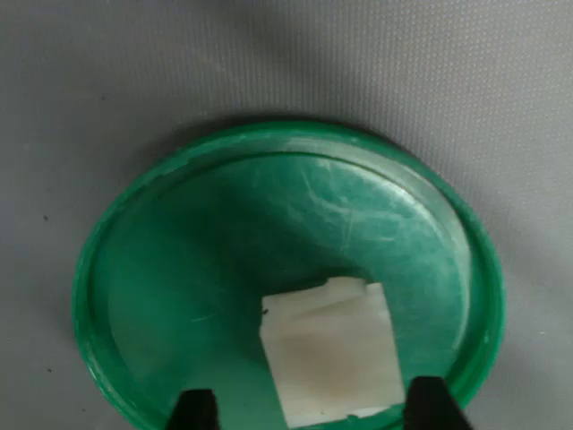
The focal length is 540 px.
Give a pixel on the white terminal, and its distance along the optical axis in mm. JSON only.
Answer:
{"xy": [329, 354], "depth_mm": 113}

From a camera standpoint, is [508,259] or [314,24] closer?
[314,24]

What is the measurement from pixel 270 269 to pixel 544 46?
66 millimetres

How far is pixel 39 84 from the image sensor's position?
0.10 metres

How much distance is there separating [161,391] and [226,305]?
0.098ft

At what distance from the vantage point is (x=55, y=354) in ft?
0.43

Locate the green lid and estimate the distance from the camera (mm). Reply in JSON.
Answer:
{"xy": [268, 224], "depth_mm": 110}

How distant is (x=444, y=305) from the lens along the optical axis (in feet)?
0.39

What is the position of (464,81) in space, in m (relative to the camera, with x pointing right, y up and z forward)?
(0.033, 0.025, 0.101)

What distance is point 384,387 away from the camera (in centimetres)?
11.6

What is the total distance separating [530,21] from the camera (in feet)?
0.32

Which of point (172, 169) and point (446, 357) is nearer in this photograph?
point (172, 169)

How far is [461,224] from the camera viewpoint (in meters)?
0.11

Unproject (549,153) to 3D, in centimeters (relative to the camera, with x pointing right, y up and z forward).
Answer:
(5.1, 1.2, 10.7)

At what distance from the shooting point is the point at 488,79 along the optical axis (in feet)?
0.33

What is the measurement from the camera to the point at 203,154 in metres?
0.10

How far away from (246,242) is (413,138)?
39 mm

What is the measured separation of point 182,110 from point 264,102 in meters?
0.02

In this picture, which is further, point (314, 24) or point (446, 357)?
point (446, 357)
